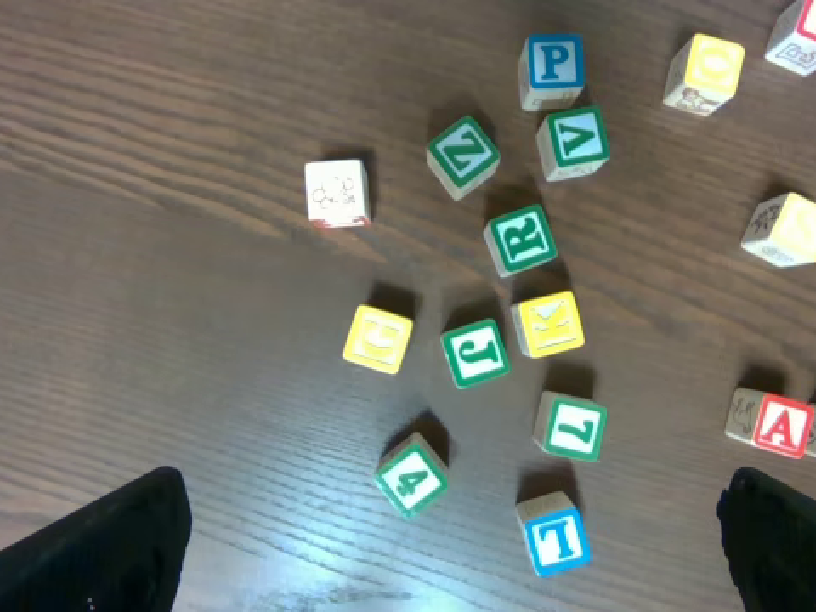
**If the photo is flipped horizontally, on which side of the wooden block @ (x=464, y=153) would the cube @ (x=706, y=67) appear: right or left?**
left

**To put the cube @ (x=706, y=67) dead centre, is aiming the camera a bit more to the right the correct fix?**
yes

